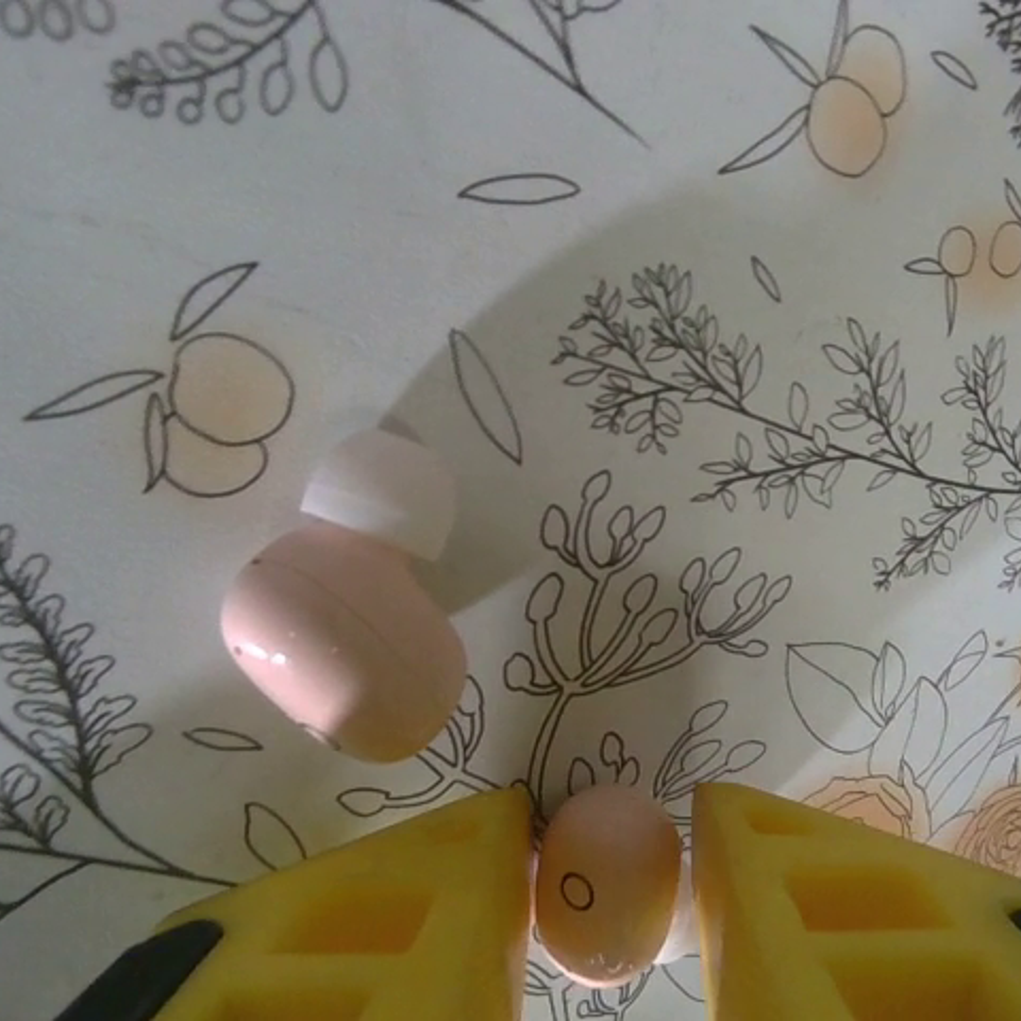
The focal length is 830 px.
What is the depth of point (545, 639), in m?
0.087
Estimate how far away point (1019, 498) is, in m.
0.118
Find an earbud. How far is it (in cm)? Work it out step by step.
Location: (330, 626)
Edge pixels: (291, 716), (451, 501)
Apparent span = √((451 − 291)² + (716 − 501)²) = 268 px
True span ≈ 2.2 cm
Depth = focal length × true span / apparent span = 830 × 2.2 / 268 = 6.8 cm
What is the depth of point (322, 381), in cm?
7.0
